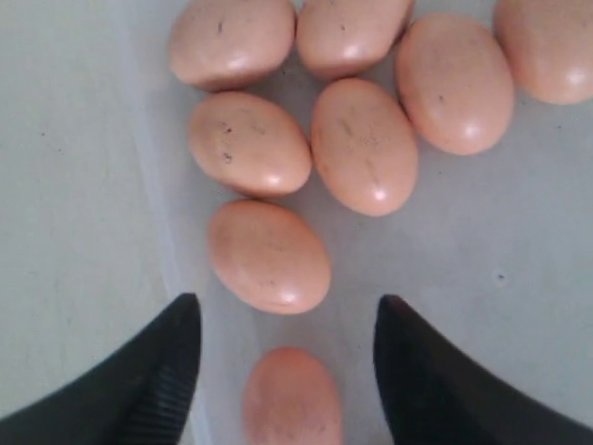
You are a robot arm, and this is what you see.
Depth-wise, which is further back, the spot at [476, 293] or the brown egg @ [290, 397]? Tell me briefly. The spot at [476, 293] sits farther back.
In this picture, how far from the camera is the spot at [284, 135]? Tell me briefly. Maybe 18.5 cm.
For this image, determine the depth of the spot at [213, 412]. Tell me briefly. Around 23.1 cm.
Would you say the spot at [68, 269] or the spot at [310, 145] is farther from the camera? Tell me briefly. The spot at [68, 269] is further away.
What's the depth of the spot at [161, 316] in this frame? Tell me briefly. The depth is 10.3 cm.
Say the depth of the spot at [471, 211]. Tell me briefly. 21.5 cm.
